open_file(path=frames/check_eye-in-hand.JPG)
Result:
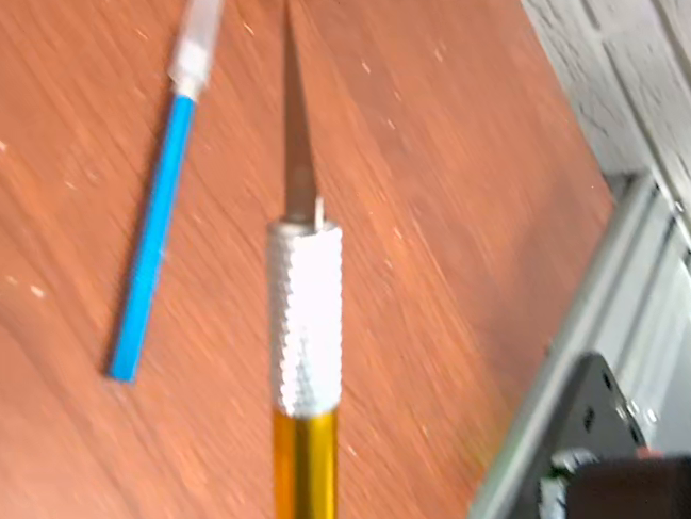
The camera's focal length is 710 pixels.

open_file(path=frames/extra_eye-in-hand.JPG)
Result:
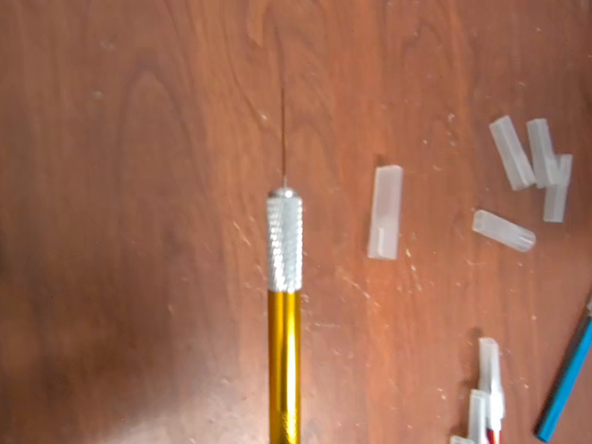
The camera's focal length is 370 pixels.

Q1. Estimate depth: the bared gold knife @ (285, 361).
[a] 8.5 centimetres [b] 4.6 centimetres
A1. a

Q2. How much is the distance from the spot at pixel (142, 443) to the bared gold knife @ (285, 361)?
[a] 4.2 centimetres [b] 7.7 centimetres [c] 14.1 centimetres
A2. b

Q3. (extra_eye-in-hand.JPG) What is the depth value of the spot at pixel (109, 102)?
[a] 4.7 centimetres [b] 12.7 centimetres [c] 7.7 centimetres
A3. b

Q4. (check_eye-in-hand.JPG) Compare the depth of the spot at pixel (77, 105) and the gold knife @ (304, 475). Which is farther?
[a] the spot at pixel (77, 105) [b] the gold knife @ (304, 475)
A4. a

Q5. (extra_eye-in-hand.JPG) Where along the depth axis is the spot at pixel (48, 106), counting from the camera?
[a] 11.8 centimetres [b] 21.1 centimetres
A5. a

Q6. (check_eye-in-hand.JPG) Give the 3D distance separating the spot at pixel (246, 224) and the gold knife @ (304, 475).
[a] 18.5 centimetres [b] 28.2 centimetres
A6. a

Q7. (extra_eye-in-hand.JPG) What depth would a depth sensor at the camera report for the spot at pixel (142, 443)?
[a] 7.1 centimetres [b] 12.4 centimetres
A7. b

